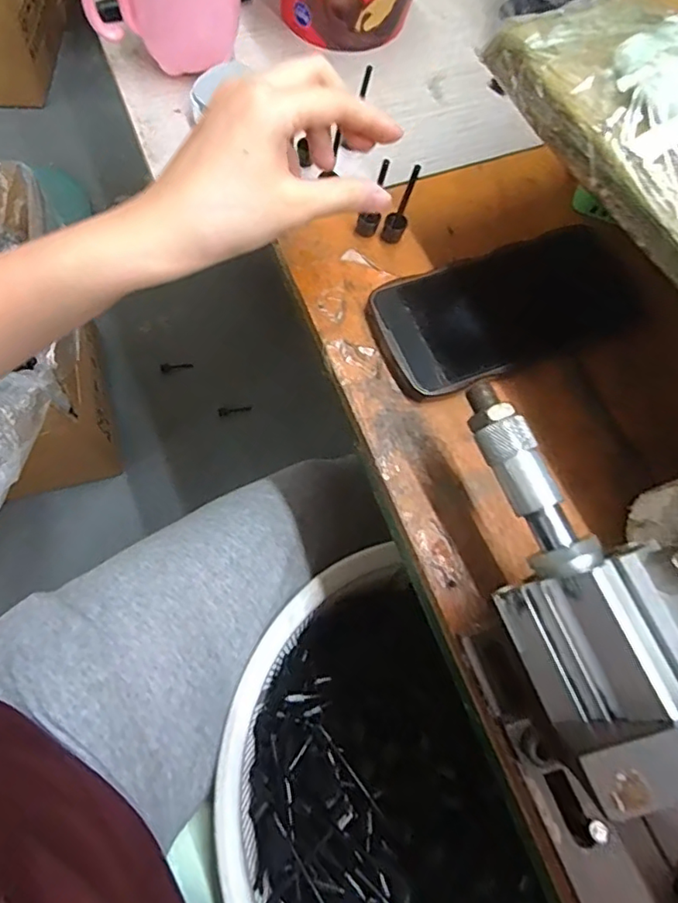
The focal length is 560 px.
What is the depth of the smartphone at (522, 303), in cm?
36.0
